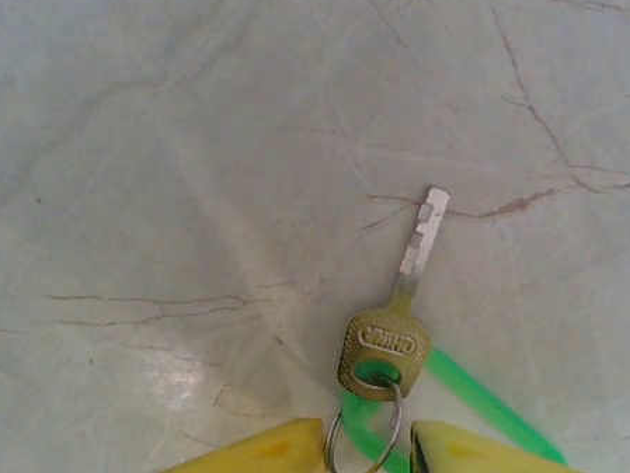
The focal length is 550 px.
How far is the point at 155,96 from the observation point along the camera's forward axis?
0.272ft

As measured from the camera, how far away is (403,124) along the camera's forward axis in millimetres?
83

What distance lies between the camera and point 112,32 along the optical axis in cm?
8.1

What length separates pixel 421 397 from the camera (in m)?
0.095

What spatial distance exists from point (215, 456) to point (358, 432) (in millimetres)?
28

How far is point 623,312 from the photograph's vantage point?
9.0 cm

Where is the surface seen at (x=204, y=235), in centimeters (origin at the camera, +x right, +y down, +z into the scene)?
(-1.7, 0.0, 8.8)

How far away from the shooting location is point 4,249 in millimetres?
89

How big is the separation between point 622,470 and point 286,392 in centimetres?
6.5

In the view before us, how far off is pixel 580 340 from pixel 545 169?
31 mm

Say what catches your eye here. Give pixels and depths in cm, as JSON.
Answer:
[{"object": "green strip", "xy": [479, 399], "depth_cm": 9.4}, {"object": "table", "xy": [129, 112], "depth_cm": 8.3}, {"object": "brass key", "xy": [383, 338], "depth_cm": 8.8}]

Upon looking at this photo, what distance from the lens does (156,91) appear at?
3.25 inches

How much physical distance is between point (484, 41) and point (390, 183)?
25 mm

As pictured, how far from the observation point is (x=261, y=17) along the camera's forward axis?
0.080 metres

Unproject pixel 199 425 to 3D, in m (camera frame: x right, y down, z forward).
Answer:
(-0.020, 0.033, 0.096)
